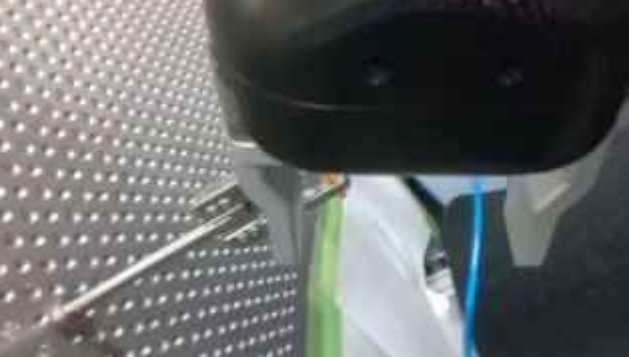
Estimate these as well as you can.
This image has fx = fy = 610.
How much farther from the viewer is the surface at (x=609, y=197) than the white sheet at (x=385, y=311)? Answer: 7.0 inches
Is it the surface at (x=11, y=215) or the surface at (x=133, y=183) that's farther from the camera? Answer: the surface at (x=133, y=183)
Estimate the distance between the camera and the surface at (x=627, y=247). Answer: 32.0 inches
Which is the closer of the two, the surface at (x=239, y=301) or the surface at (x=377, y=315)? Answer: the surface at (x=239, y=301)
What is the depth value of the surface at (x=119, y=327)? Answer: 13.4 inches
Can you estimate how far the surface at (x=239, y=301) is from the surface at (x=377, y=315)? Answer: 9.7 inches
